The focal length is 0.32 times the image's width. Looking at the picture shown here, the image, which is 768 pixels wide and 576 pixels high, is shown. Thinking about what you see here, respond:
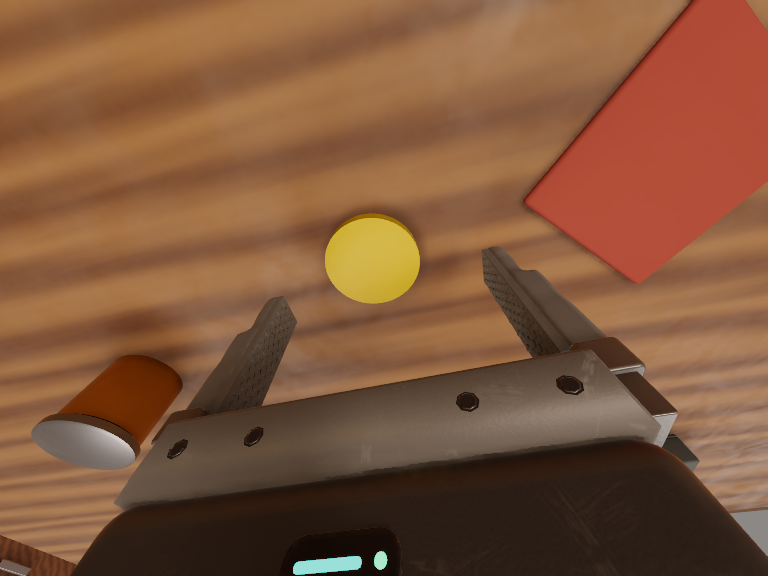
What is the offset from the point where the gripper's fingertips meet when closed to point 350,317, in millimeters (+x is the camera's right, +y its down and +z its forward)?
(-24, 22, 53)

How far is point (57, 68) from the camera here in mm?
130

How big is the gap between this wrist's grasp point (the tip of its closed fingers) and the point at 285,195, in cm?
7.9

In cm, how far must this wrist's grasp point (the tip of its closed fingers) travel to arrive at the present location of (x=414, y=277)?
3.3

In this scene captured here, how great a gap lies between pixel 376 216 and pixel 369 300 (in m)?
0.058

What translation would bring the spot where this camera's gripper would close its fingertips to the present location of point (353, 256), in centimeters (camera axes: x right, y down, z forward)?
(-1.8, -2.0, 1.7)

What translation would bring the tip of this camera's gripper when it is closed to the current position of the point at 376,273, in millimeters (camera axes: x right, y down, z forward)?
(-4, -10, 23)

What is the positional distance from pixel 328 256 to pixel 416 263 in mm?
55

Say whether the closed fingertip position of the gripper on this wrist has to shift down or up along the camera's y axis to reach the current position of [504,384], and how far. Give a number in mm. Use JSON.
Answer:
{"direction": "down", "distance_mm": 21}

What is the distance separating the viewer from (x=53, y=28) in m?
0.123

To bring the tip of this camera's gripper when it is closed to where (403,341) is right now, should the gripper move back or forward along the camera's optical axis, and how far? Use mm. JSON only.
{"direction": "forward", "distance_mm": 66}

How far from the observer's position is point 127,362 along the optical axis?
219mm

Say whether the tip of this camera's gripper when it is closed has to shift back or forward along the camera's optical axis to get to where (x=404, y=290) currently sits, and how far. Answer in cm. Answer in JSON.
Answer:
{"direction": "forward", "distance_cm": 3.0}

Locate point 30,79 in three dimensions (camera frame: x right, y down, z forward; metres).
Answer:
(-0.170, -0.100, 0.132)

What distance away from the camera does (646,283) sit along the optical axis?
0.194 metres

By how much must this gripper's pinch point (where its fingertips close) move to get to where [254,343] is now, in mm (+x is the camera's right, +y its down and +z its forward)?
(-57, 25, -32)

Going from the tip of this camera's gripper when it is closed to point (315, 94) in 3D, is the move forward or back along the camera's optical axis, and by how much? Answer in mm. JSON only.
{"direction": "back", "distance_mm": 19}

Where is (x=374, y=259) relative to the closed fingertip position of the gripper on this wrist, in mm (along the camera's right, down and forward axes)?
(-5, -18, 18)

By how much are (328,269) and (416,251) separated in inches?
2.25

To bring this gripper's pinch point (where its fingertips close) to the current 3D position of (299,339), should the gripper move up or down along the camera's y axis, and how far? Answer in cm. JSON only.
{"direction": "down", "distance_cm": 4.1}
